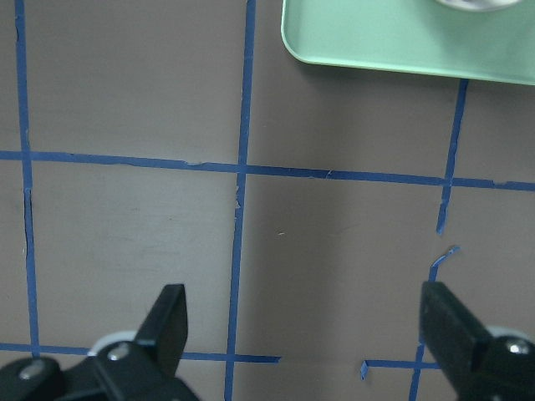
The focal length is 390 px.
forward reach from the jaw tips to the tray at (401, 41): 30 cm
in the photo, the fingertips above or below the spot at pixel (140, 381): above
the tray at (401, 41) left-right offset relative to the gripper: 12 cm to the right
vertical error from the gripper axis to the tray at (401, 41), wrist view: 15 cm up
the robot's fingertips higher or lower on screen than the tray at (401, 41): lower
